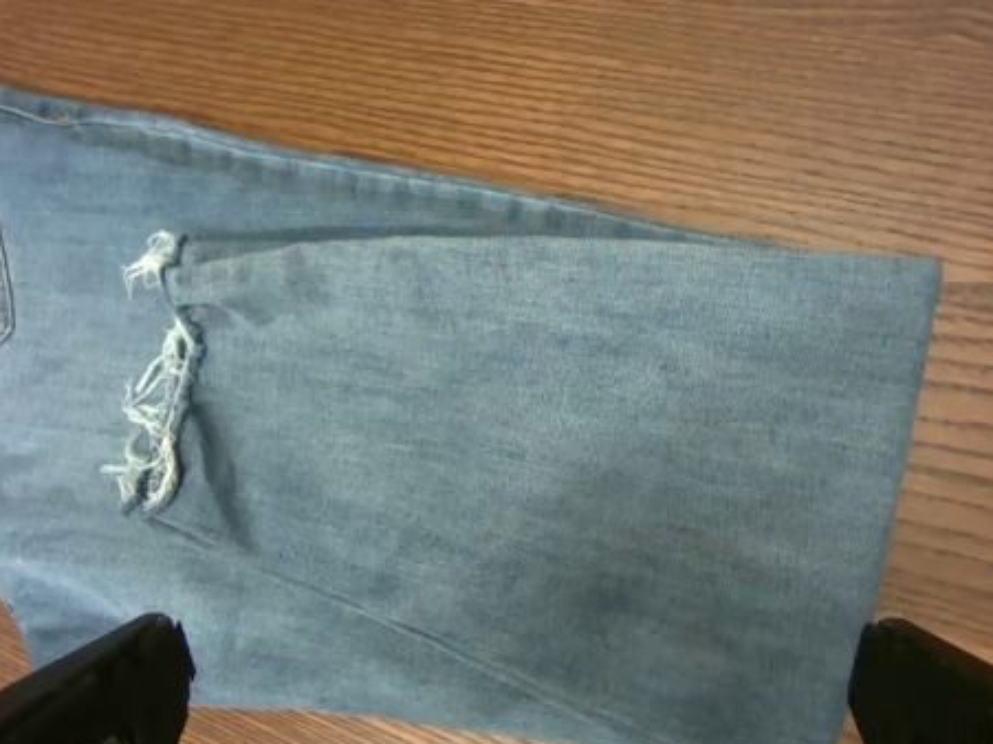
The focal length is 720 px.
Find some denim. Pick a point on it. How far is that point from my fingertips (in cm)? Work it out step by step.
Where the fingertips would meet: pixel (518, 655), depth ~ 9.5 cm
Denim: pixel (450, 430), depth ~ 28.9 cm
Forward = object depth - fingertip depth = 28.9 - 9.5 = 19.4 cm
Right of the fingertips ~ -2.8 cm
Down from the fingertips ~ -2.0 cm
Distance = sqrt(forward**2 + right**2 + down**2) = sqrt(19.4**2 + (-2.8)**2 + (-2.0)**2) = 19.7 cm
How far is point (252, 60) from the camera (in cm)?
32.3
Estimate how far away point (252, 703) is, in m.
0.307
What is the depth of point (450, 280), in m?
0.292
